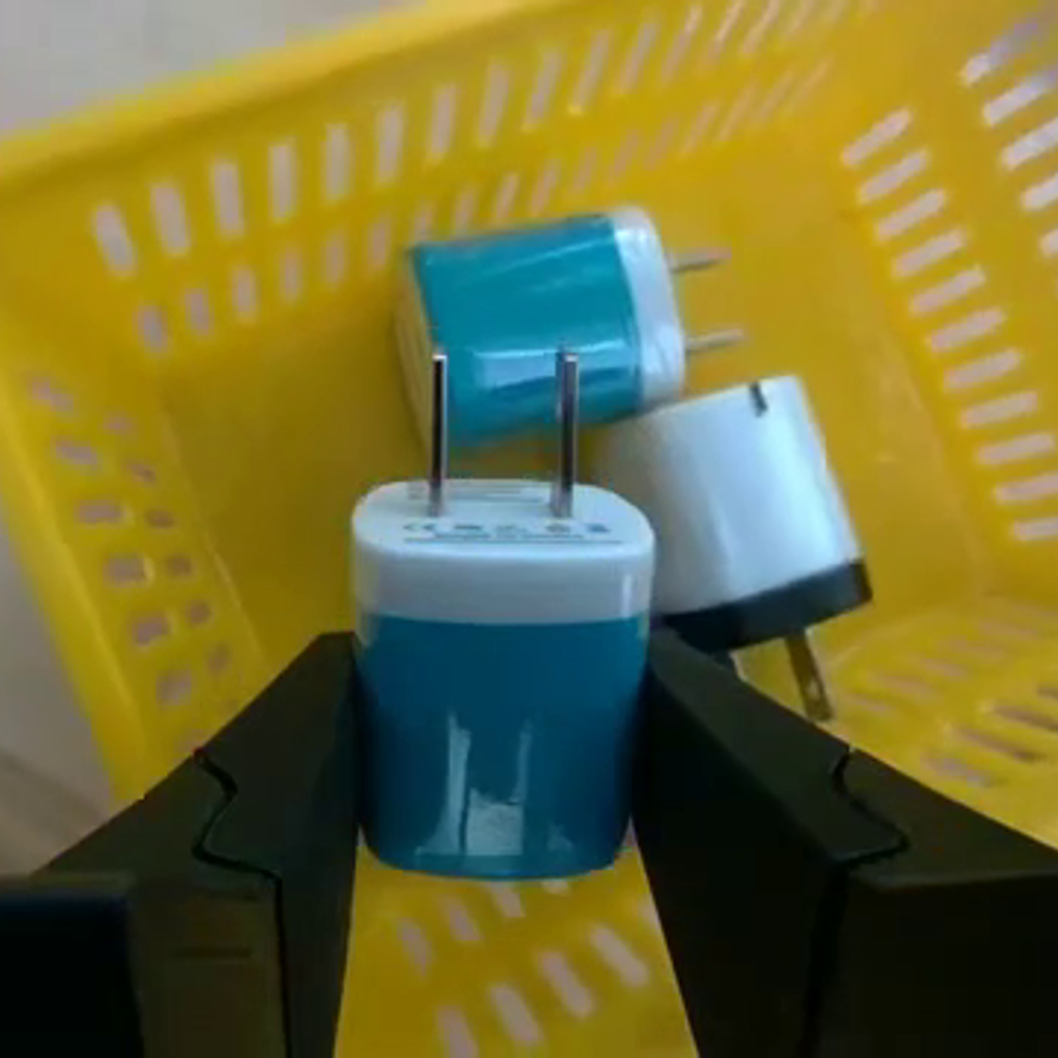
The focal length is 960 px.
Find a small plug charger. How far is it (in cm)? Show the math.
Pixel: (501, 562)
Opposite edges: (360, 615), (648, 615)
Apparent size = 648 − 360 = 288 px
Actual size ≈ 2.8 cm
Distance = focal length × actual size ÷ apparent size = 960 × 2.8 ÷ 288 = 9.3 cm
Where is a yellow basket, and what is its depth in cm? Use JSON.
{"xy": [868, 186], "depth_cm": 16.9}
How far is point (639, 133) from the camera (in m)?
0.14
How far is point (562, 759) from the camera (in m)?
0.09
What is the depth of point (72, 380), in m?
0.12
